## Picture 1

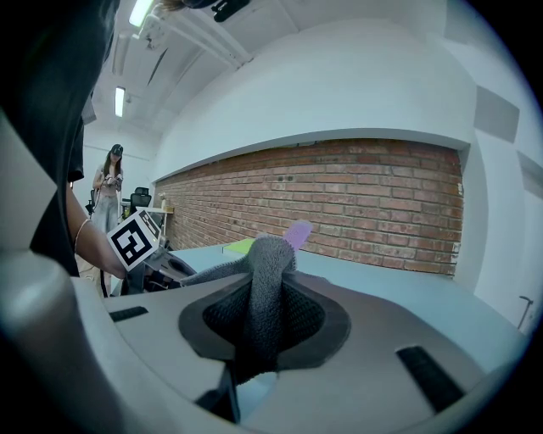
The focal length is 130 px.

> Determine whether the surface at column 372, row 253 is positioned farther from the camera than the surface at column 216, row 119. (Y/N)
N.
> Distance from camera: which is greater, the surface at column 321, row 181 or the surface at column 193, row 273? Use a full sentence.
Of the surface at column 321, row 181 and the surface at column 193, row 273, the more distant from the viewpoint is the surface at column 321, row 181.
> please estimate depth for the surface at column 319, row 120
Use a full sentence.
From where the picture was taken, the surface at column 319, row 120 is about 0.598 metres away.
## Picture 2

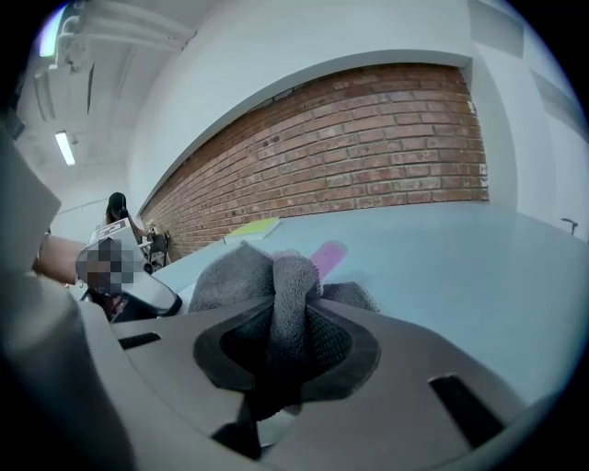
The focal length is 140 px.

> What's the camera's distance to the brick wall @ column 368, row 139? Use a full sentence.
The camera sees the brick wall @ column 368, row 139 at a depth of 0.506 metres.
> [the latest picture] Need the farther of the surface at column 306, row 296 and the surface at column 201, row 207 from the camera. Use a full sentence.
Looking at the surface at column 306, row 296 and the surface at column 201, row 207, the one further back is the surface at column 201, row 207.
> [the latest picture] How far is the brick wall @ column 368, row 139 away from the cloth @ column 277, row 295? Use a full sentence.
Measured in 3D, the distance from the brick wall @ column 368, row 139 to the cloth @ column 277, row 295 is 0.708 metres.
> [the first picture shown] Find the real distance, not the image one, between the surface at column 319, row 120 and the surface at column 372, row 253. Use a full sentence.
The surface at column 372, row 253 lies at a distance from the surface at column 319, row 120 of about 0.767 metres.
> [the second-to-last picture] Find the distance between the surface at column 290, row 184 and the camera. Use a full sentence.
The range from the camera to the surface at column 290, row 184 is 0.822 metres.
